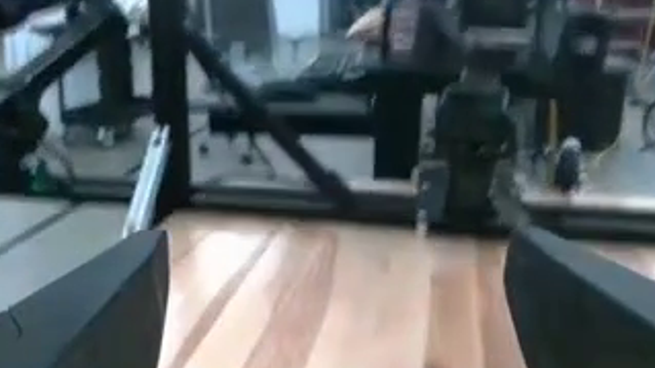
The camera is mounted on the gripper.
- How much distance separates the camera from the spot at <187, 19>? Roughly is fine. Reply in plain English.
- The z-distance from the camera to the spot at <187, 19> is 789 mm.
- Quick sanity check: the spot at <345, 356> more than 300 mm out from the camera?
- yes
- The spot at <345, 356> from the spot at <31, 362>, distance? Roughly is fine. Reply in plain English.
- A straight line from the spot at <345, 356> to the spot at <31, 362> would be 488 mm long.
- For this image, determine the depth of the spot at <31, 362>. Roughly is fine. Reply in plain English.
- As far as I can tell, the spot at <31, 362> is 63 mm from the camera.
